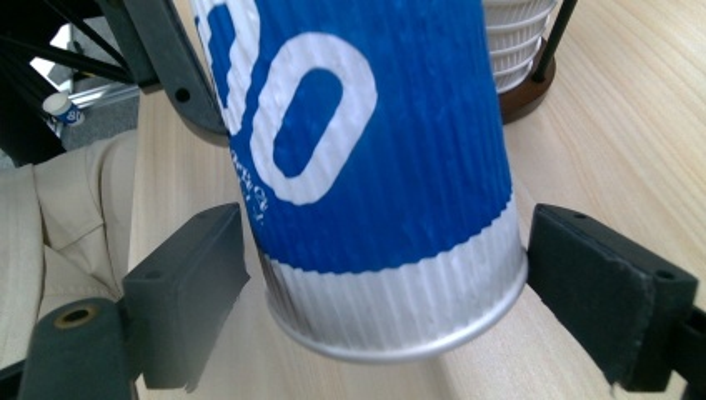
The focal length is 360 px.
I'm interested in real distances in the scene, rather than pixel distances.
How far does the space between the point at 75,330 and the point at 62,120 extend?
4.945ft

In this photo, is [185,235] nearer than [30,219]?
Yes

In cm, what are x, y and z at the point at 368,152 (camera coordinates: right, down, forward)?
(0.3, -0.9, 6.8)

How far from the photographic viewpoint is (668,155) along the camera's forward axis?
0.202 m

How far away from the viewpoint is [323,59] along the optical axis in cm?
6.3

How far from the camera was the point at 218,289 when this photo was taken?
7.8 cm

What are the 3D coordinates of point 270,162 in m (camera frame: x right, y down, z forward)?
(-0.016, -0.007, 0.073)

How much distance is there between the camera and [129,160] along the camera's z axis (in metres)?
0.344

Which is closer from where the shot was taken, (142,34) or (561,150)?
(142,34)

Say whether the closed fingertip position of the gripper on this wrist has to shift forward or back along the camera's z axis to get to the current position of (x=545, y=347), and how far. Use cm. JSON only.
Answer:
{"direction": "forward", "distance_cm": 5.0}

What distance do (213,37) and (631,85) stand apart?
0.865ft

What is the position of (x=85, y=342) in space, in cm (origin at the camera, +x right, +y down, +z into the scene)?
(-3.9, 2.1, 5.2)

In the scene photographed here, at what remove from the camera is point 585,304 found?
0.070 metres

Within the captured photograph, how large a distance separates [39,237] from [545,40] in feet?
1.307

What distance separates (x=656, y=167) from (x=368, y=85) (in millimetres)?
215

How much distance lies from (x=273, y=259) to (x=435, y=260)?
0.036 meters

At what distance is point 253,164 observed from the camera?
7.5 centimetres

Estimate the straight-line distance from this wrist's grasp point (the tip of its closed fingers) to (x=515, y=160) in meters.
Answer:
0.135

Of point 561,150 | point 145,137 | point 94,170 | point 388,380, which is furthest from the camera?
point 94,170

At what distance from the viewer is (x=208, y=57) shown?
0.074 m

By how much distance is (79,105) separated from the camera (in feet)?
4.127

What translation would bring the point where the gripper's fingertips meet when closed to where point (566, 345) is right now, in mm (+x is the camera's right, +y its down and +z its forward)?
(88, 59, 50)

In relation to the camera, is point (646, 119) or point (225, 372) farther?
point (646, 119)

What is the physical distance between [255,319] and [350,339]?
0.116 metres

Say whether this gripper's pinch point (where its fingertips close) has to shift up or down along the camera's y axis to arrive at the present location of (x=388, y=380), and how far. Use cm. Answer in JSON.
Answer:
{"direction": "down", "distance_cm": 7.6}

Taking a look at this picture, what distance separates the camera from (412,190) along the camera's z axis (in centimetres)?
7.0

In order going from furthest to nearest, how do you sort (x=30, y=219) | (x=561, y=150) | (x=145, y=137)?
(x=30, y=219), (x=145, y=137), (x=561, y=150)
